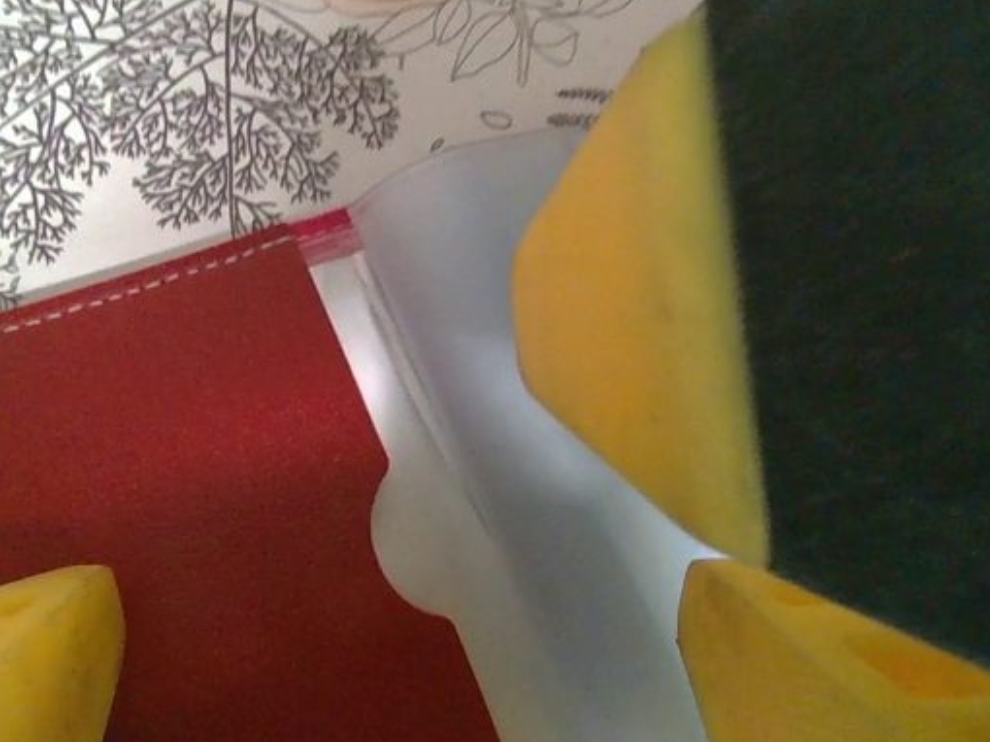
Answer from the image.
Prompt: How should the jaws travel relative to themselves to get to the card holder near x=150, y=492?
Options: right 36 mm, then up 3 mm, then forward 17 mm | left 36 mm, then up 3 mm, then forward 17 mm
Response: left 36 mm, then up 3 mm, then forward 17 mm

